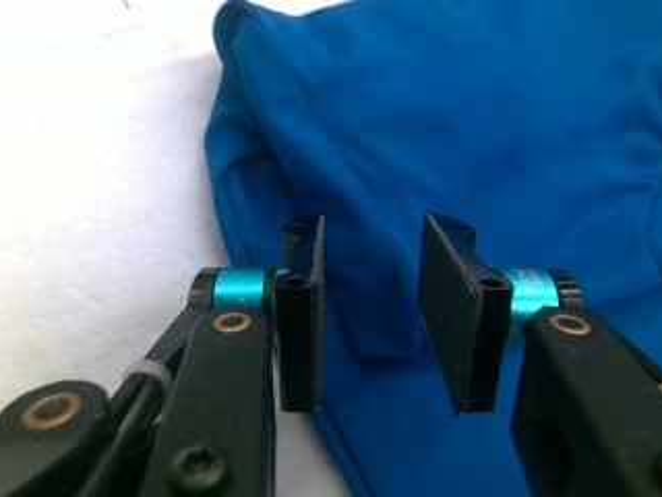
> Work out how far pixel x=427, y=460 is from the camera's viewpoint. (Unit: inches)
approx. 4.3 inches
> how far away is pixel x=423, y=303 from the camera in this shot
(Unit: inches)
approx. 4.1 inches
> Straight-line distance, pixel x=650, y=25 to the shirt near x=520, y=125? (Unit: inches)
approx. 4.6 inches
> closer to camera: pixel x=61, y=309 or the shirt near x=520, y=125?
pixel x=61, y=309
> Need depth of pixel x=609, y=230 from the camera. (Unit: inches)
approx. 6.0 inches
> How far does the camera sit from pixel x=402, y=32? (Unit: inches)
approx. 6.4 inches
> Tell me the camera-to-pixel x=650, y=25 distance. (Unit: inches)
approx. 8.3 inches
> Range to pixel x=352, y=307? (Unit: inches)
approx. 4.2 inches
